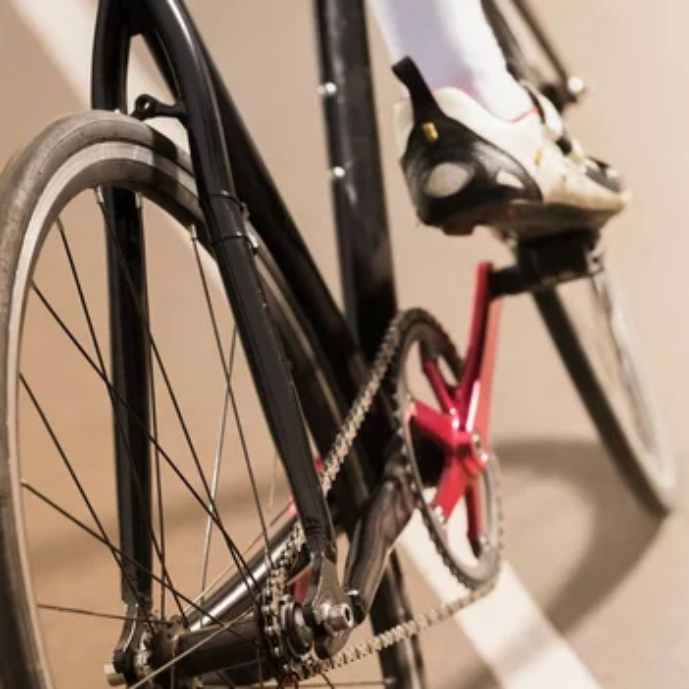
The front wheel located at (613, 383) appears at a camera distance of 7.2 ft.
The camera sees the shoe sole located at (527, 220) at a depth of 5.4 ft.
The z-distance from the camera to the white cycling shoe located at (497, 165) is 5.0 ft.
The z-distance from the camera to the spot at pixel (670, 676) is 6.1 ft.
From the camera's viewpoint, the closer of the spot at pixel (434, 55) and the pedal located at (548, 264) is the spot at pixel (434, 55).
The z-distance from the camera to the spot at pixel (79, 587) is 6.1 ft.
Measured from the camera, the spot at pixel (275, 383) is 4.4 ft away.
